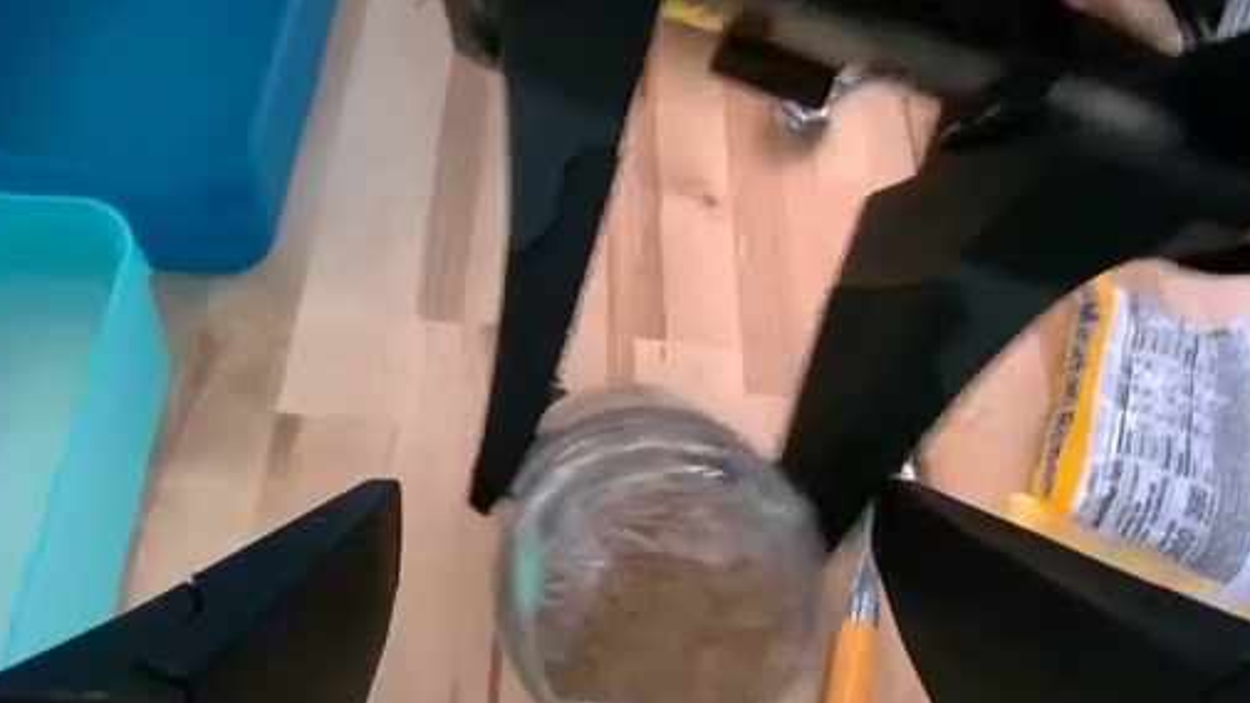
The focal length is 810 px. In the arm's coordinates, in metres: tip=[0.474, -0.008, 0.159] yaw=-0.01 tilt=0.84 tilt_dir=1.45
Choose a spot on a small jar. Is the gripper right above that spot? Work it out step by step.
Small jar: at (659, 553)
Spot straight below the gripper: (645, 511)
Offset right in the image: about -0.004 m
Offset up in the image: about -0.012 m
Image right, in the arm's axes = (cos(yaw), sin(yaw)) = (cos(-0.01), sin(-0.01)) = (1.000, -0.010)
Image up, in the arm's axes = (-sin(yaw), cos(yaw)) = (0.010, 1.000)
Move = offset right * image right + offset up * image up = -0.004 * (1.000, -0.010) + (-0.012) * (0.010, 1.000) = (-0.004, -0.012) m
Goal = tip + move = (0.474, -0.008) + (-0.004, -0.012) = (0.470, -0.020) m
Distance to move = sqrt((-0.004)^2 + (-0.012)^2) = 0.013 m
Lined up (within 0.02 m)? 0.013 < 0.02, so yes
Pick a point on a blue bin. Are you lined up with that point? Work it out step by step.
Blue bin: at (28, 55)
Spot straight below the gripper: (645, 511)
Offset right in the image: about -0.233 m
Offset up in the image: about 0.253 m
Image right, in the arm's axes = (cos(yaw), sin(yaw)) = (cos(-0.01), sin(-0.01)) = (1.000, -0.010)
Image up, in the arm's axes = (-sin(yaw), cos(yaw)) = (0.010, 1.000)
Move = offset right * image right + offset up * image up = -0.233 * (1.000, -0.010) + 0.253 * (0.010, 1.000) = (-0.230, 0.255) m
Goal = tip + move = (0.474, -0.008) + (-0.230, 0.255) = (0.244, 0.247) m
Distance to move = sqrt((-0.230)^2 + 0.255^2) = 0.343 m
Lined up (within 0.02 m)? 0.343 >= 0.02, so no
